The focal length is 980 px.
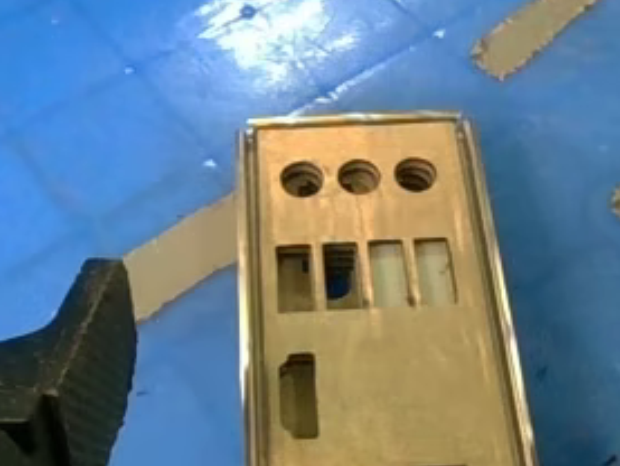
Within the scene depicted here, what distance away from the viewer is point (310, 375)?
17.0 cm

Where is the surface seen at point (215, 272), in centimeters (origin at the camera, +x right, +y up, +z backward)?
(-1.8, -0.8, -19.0)

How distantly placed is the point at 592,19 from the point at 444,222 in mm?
78

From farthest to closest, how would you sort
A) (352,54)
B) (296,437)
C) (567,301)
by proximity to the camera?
(352,54), (567,301), (296,437)

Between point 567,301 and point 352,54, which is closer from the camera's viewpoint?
point 567,301

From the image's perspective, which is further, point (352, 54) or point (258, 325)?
point (352, 54)

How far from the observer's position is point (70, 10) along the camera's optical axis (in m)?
0.23

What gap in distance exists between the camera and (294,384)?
6.66 inches

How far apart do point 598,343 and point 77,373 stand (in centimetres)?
10.0

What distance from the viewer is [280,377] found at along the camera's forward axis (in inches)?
6.62

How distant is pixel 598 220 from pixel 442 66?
0.05 meters

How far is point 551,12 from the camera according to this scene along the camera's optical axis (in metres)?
0.23

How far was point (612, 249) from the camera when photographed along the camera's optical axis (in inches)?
7.57

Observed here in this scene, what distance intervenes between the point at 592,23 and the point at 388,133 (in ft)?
0.22

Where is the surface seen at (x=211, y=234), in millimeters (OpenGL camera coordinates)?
(-19, 0, -194)

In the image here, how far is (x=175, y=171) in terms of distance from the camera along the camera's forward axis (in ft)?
0.66

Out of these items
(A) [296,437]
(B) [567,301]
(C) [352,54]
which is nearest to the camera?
(A) [296,437]

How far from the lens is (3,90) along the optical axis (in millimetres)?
214

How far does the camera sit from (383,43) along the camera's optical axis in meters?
0.22

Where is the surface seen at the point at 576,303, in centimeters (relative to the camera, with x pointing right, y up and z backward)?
(5.2, -1.4, -18.6)

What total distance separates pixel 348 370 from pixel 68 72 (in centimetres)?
9.8
